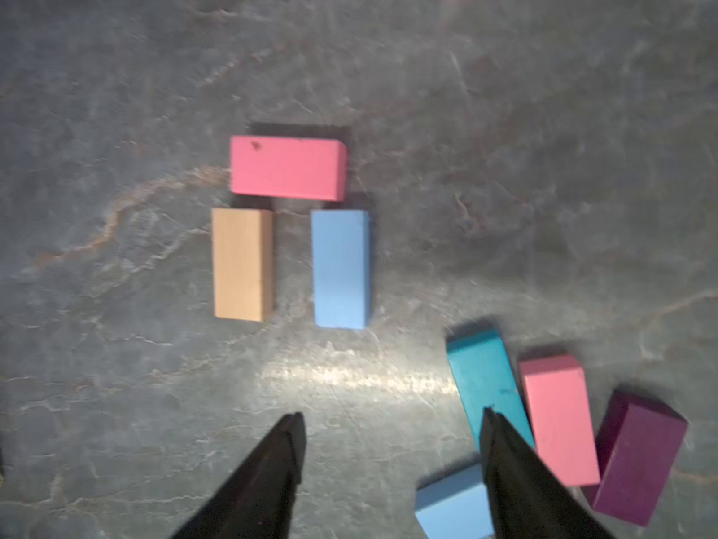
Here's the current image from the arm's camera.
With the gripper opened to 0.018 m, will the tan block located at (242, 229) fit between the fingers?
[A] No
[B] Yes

A

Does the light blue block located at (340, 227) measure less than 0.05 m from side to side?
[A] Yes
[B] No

A

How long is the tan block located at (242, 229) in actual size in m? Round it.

0.06 m

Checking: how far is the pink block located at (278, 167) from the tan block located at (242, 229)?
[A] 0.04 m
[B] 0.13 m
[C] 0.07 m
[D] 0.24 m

A

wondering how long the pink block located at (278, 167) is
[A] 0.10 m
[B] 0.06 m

B

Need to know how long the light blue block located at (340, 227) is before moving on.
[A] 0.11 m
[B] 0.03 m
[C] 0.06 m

C

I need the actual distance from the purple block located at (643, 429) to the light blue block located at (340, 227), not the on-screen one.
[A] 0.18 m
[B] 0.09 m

A

